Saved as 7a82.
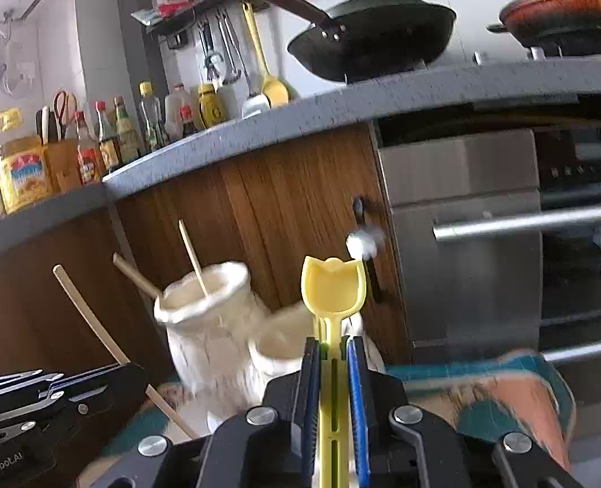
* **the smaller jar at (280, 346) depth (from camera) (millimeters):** 251
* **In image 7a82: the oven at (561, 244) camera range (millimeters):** 372
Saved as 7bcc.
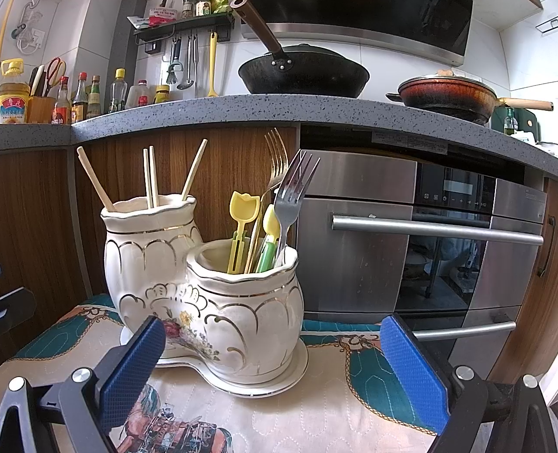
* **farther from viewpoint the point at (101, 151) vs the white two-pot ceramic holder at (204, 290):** point at (101, 151)
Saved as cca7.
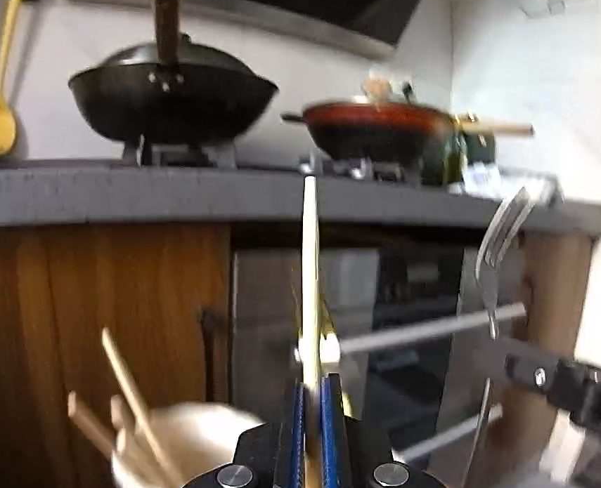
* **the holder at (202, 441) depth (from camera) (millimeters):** 217
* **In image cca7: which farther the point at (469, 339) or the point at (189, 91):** point at (469, 339)
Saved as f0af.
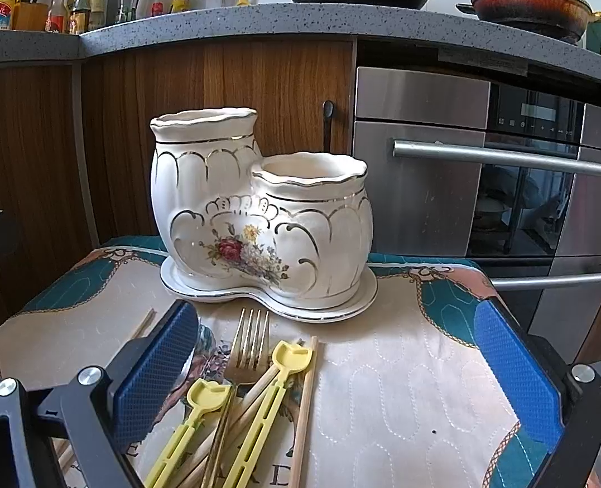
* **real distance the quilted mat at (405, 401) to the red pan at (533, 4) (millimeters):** 788
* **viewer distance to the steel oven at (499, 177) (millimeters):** 465
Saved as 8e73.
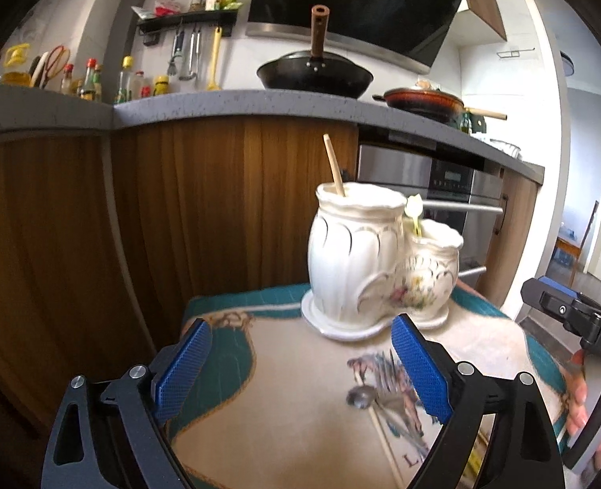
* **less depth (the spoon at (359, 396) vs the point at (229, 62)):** spoon at (359, 396)
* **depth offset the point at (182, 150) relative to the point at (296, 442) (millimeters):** 220
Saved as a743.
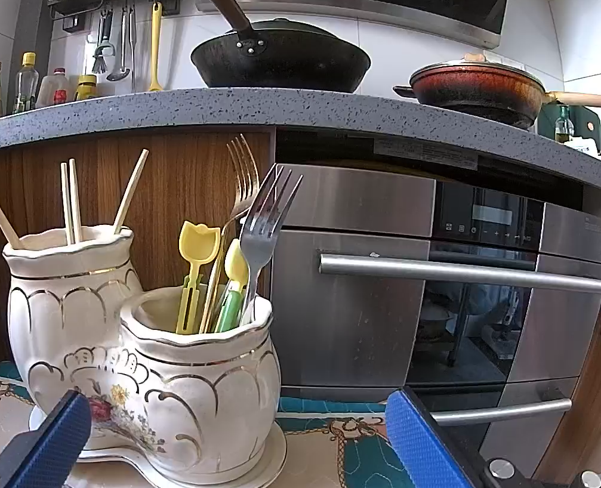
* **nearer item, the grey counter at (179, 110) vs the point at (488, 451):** grey counter at (179, 110)
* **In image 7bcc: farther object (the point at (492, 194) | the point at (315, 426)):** point at (492, 194)
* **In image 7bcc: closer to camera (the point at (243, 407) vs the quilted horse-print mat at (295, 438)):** quilted horse-print mat at (295, 438)
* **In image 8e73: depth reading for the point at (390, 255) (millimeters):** 200
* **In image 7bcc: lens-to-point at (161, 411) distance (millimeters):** 163
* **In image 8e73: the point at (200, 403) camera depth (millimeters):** 160
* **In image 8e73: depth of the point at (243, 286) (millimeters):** 491
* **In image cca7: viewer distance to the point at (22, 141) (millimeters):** 764
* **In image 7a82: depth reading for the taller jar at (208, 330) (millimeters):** 238
